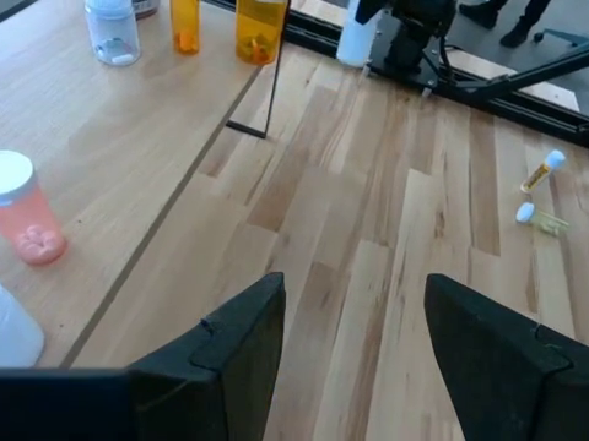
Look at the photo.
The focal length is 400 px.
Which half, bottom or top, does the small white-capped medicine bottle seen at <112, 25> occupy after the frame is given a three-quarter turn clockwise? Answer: Bottom
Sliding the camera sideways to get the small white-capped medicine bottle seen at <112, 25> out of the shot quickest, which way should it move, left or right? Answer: Right
